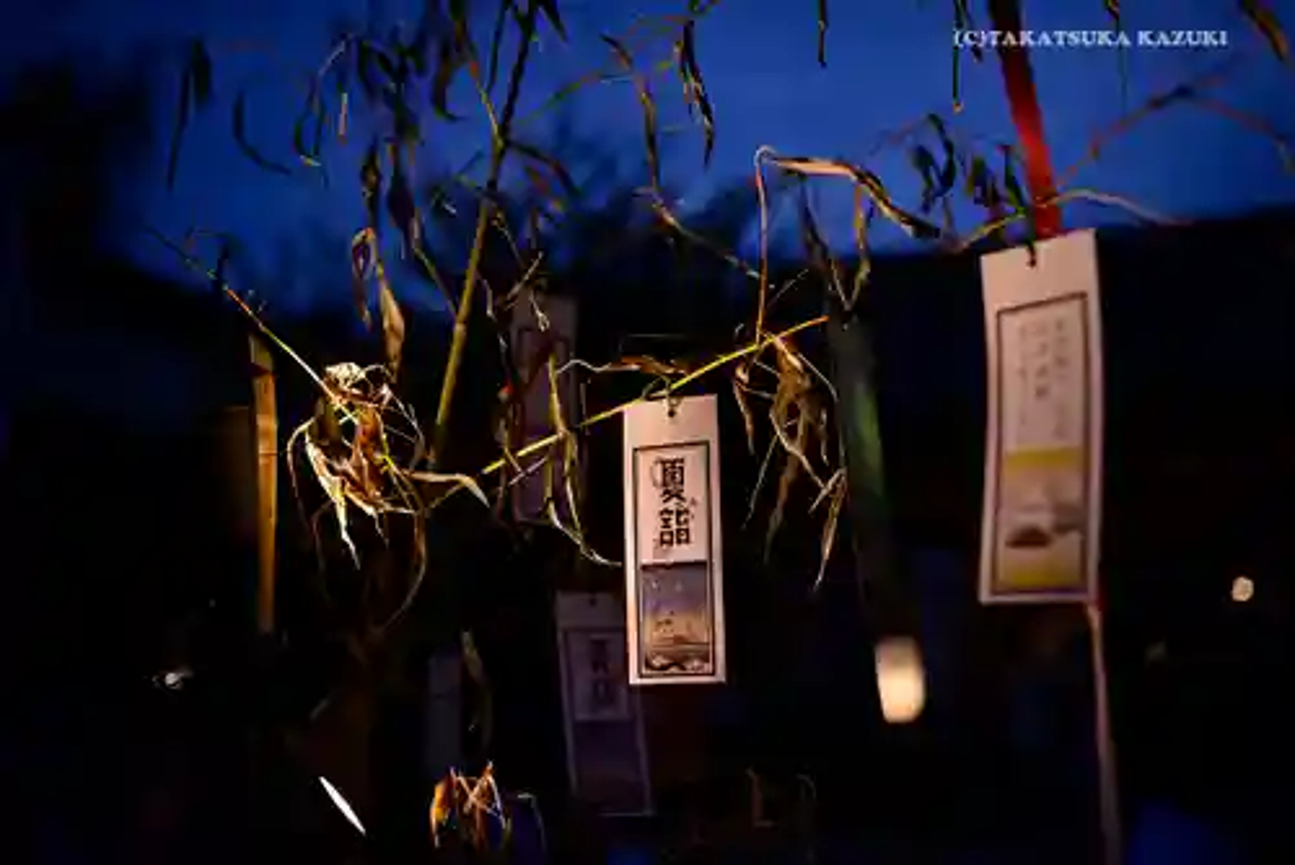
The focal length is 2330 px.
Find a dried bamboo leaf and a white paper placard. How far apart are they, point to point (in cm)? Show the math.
Dried bamboo leaf: pixel (861, 182), depth ≈ 132.5 cm
White paper placard: pixel (1042, 423), depth ≈ 126.3 cm
Gap across the image ≈ 16.6 cm
Depth gap = 132.5 − 126.3 = 6.2 cm
Distance = √(gap across the image² + depth gap²) = √(16.6² + 6.2²) = 17.7 cm
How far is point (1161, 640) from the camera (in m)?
1.242
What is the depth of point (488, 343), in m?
1.401
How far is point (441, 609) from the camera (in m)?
1.389
